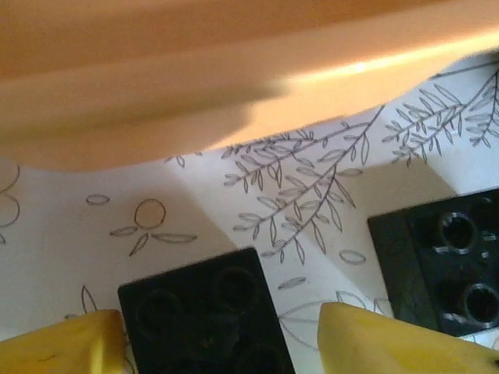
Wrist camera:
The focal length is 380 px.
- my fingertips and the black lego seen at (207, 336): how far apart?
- 0.014 metres
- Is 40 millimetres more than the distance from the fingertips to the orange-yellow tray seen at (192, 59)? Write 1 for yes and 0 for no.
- 0
